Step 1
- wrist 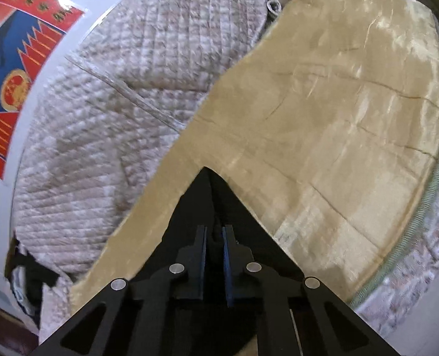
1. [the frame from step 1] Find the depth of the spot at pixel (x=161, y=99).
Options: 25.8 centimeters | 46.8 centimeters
46.8 centimeters
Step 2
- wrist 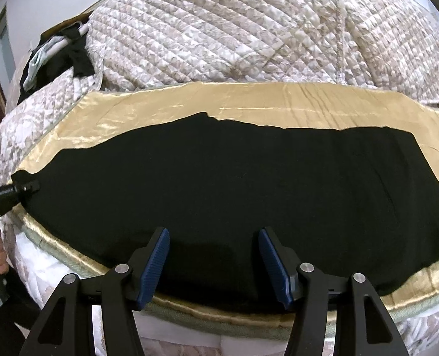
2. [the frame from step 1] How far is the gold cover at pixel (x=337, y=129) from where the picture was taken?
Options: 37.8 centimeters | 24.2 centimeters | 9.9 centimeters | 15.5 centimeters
15.5 centimeters
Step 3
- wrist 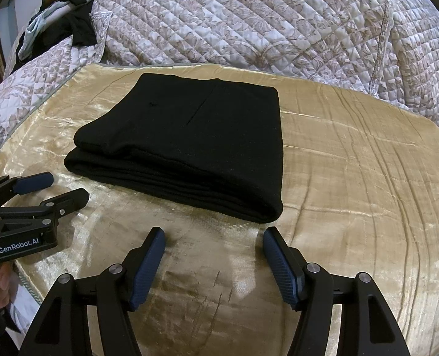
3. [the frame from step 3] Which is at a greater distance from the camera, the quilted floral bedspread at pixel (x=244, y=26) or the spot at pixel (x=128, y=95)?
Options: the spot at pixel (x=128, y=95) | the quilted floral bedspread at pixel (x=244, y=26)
the quilted floral bedspread at pixel (x=244, y=26)
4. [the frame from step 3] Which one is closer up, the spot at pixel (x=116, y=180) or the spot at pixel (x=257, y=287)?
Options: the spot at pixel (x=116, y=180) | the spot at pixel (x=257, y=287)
the spot at pixel (x=257, y=287)
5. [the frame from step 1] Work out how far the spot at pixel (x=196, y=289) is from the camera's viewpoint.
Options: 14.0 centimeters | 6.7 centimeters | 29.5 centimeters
6.7 centimeters
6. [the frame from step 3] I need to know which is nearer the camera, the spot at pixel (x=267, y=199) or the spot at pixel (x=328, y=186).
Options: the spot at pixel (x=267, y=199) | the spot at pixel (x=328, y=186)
the spot at pixel (x=267, y=199)
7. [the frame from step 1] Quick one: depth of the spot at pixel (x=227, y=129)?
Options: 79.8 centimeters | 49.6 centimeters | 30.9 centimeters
30.9 centimeters
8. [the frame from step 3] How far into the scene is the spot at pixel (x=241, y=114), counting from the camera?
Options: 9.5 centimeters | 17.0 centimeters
17.0 centimeters
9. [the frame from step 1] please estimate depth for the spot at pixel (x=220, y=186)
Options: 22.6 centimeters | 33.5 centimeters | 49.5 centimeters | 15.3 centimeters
22.6 centimeters
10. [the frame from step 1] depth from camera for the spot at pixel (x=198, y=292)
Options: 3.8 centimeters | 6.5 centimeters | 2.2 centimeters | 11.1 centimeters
6.5 centimeters
